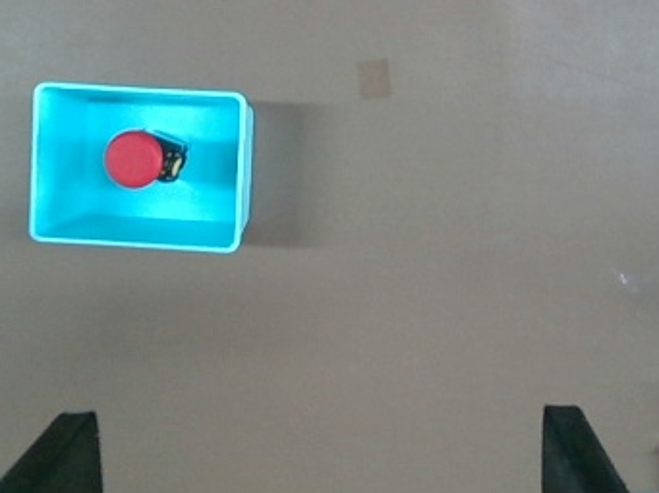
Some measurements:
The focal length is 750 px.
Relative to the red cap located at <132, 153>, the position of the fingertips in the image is lower.
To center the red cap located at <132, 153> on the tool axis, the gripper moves 15 cm to the left and 3 cm up.
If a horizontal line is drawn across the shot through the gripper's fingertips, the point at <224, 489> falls below it.
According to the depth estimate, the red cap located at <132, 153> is 49 cm from the camera.
